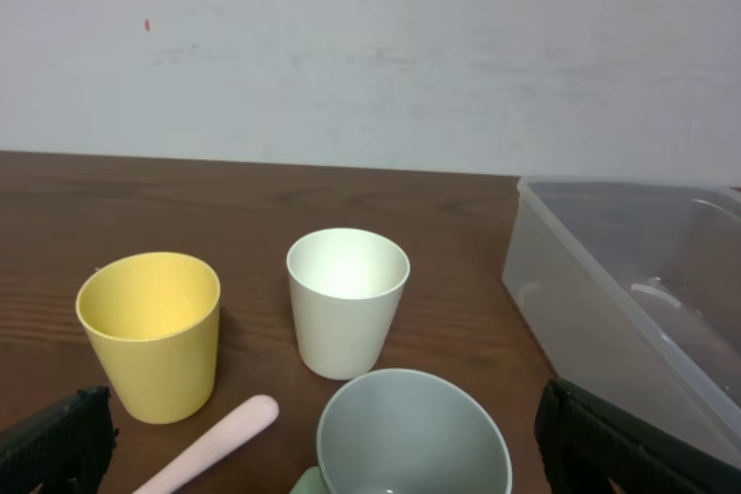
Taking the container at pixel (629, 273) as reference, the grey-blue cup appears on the left side in the photo.
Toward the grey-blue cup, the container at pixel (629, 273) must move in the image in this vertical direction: down.
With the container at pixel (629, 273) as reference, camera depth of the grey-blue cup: closer.
